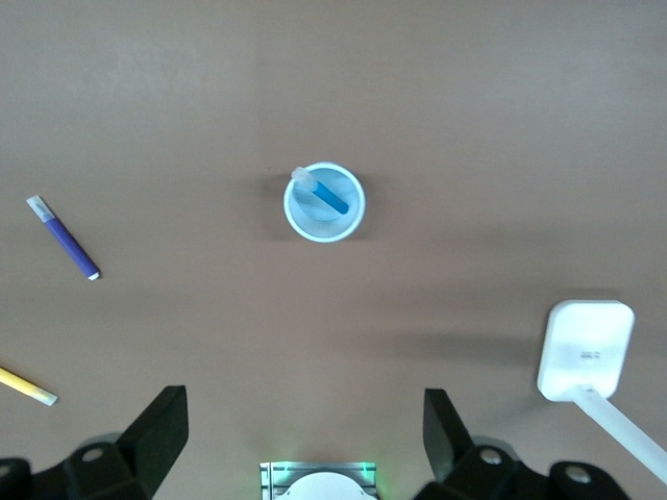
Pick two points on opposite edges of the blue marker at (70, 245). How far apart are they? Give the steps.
Actual span ~ 13.5 cm
Edges: (32, 197), (97, 278)
Apparent span = sqrt((97 - 32)**2 + (278 - 197)**2) = 104 px
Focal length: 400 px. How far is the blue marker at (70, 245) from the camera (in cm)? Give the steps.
Distance = focal length * actual span / apparent span = 400 * 13.5 / 104 = 51.9 cm
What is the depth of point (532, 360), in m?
0.626
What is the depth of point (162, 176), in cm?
53.5
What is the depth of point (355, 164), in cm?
53.5
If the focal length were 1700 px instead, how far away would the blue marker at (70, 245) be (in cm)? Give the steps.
Distance = focal length * actual span / apparent span = 1700 * 13.5 / 104 = 220.7 cm
